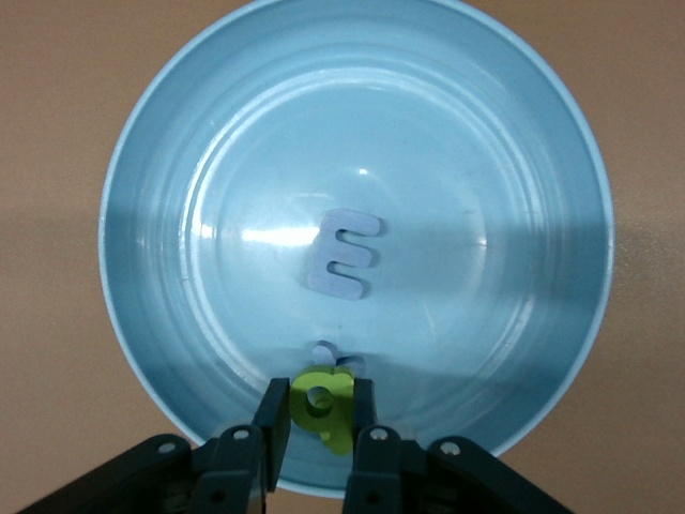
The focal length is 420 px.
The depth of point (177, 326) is 7.2 in.
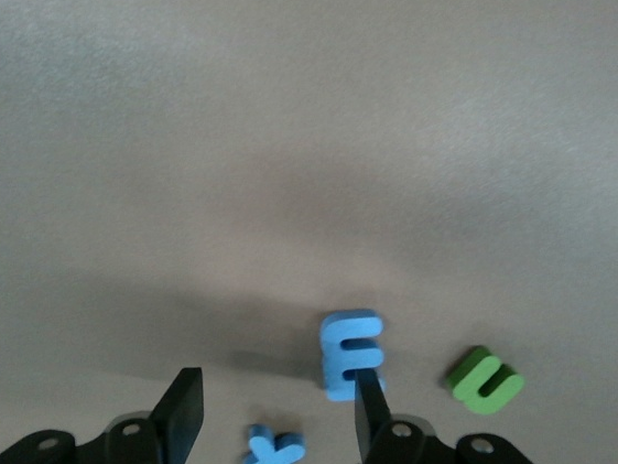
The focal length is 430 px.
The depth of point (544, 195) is 6.4 in.
